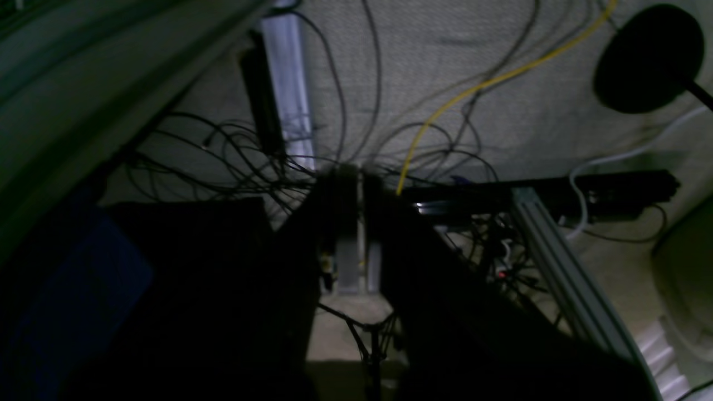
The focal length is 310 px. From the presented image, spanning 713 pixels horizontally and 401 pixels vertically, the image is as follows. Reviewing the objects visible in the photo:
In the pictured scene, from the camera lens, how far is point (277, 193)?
758 mm

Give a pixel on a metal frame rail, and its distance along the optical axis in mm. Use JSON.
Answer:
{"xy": [562, 268], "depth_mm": 579}

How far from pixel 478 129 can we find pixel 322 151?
0.329 meters

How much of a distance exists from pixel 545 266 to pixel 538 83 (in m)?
0.354

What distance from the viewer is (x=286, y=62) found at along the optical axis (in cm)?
52.3

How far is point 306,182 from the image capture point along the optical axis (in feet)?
2.395

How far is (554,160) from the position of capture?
0.689 meters

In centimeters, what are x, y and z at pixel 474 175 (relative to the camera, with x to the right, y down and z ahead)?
(27.7, -6.1, 72.2)

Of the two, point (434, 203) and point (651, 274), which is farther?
point (651, 274)

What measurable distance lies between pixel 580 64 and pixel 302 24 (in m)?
0.483

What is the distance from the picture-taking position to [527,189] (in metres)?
0.721

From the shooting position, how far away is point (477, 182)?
2.418 ft

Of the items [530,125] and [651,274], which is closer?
[530,125]

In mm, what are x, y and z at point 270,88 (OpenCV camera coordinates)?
(-158, -206, 558)

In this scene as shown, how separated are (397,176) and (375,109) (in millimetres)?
187

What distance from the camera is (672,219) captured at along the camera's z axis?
0.845 metres

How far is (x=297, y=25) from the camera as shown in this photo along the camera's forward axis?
0.482 metres

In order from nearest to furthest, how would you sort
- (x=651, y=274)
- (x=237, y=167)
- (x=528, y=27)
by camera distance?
(x=528, y=27) < (x=237, y=167) < (x=651, y=274)
